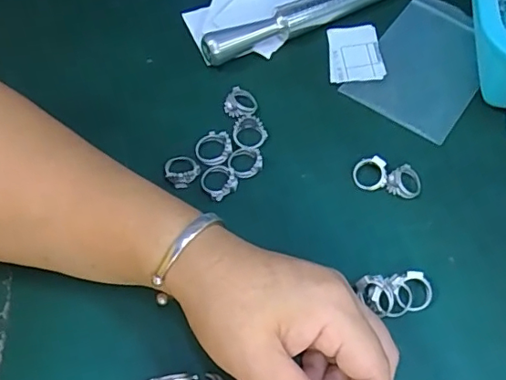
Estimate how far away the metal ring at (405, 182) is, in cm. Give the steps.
Edges: (405, 163), (405, 200)
Physical span ≈ 2.3 cm
Apparent span = 200 - 163 = 37 px
Focal length ≈ 530 px
Depth = focal length * physical span / apparent span = 530 * 2.3 / 37 = 32.9 cm
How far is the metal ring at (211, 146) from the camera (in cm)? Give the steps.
Edges: (194, 148), (232, 148)
Physical span ≈ 2.5 cm
Apparent span = 232 - 194 = 38 px
Depth = focal length * physical span / apparent span = 530 * 2.5 / 38 = 34.9 cm
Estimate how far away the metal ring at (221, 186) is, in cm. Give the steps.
Edges: (203, 192), (232, 171)
Physical span ≈ 2.2 cm
Apparent span = sqrt((232 - 203)^2 + (192 - 171)^2) = 36 px
Depth = focal length * physical span / apparent span = 530 * 2.2 / 36 = 32.4 cm
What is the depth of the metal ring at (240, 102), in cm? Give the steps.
Edges: (223, 104), (257, 104)
Physical span ≈ 2.4 cm
Apparent span = 257 - 223 = 34 px
Depth = focal length * physical span / apparent span = 530 * 2.4 / 34 = 37.4 cm
